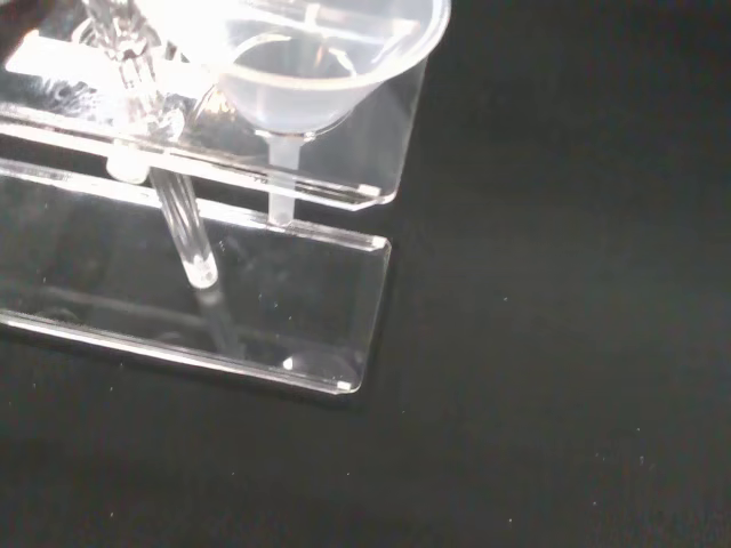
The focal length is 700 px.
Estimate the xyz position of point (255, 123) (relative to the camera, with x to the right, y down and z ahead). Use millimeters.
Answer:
(-35, -47, 219)

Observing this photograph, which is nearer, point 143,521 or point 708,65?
point 143,521

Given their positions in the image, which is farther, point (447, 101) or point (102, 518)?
point (447, 101)

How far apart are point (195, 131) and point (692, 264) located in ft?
1.035

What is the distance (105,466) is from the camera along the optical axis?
1.132 ft

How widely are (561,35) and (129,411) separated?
378 millimetres

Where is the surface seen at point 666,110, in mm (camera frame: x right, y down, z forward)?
(199, -110, 470)

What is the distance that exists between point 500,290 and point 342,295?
91 mm

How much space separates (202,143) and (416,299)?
198mm

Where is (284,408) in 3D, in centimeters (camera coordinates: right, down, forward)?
(-4.3, 6.9, 36.3)

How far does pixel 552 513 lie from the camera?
34.7 cm

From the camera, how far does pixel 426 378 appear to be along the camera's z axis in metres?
0.375

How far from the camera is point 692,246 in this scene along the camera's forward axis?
1.387 ft

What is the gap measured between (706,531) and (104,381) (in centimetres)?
31.2

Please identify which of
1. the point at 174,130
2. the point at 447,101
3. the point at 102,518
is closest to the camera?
the point at 174,130

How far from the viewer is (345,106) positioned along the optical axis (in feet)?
0.679

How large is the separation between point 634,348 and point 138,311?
0.273 meters

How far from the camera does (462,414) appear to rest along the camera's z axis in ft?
1.203

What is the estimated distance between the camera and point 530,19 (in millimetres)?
502

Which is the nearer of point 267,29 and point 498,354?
point 267,29

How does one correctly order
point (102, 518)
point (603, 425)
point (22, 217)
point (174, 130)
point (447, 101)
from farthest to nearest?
point (447, 101), point (22, 217), point (603, 425), point (102, 518), point (174, 130)

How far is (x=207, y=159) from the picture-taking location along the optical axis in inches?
8.72

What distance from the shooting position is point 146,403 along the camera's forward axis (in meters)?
0.360
